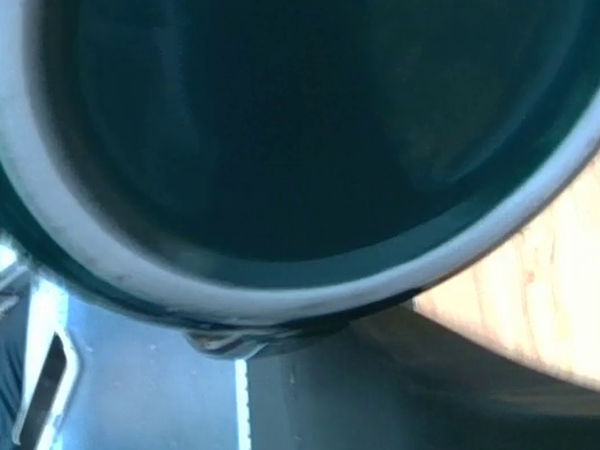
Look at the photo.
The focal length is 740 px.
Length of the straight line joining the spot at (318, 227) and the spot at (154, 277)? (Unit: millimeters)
around 21 mm
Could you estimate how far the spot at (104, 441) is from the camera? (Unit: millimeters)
around 717 mm
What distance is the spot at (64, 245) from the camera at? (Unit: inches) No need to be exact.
around 3 in
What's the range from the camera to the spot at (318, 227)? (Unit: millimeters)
around 90 mm
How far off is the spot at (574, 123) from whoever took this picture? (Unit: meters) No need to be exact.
around 0.10 m
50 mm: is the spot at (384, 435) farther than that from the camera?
yes
